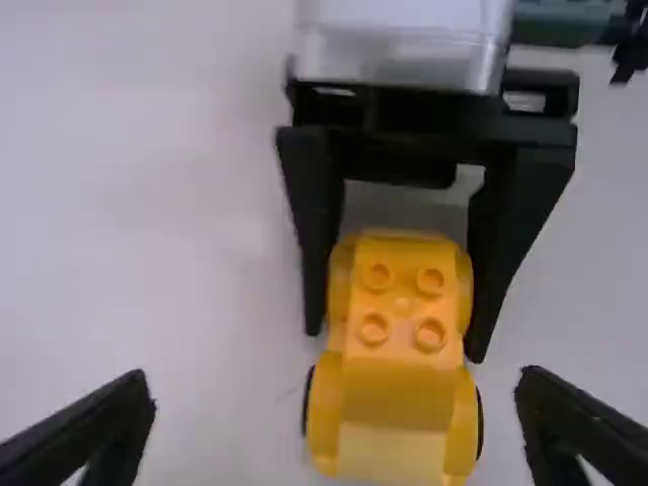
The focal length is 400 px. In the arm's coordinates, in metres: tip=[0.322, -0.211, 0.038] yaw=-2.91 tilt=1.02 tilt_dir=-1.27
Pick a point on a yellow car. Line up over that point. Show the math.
Yellow car: pixel (404, 349)
Where the gripper would land: (347, 415)
Error right in the image ≈ 0.019 m
Error up in the image ≈ 0.017 m
Image right, in the arm's axes = (cos(yaw), sin(yaw)) = (cos(-2.91), sin(-2.91)) = (-0.973, -0.230)
Image up, in the arm's axes = (-sin(yaw), cos(yaw)) = (0.230, -0.973)
Move = error right × image right + error up × image up = 0.019 × (-0.973, -0.230) + 0.017 × (0.230, -0.973) = (-0.015, -0.021) m
Goal = tip + move = (0.322, -0.211) + (-0.015, -0.021) = (0.307, -0.232) m
Distance to move = √((-0.015)² + (-0.021)²) = 0.026 m
Lined up to begin with (within 0.02 m)? 0.026 ≥ 0.02, so no
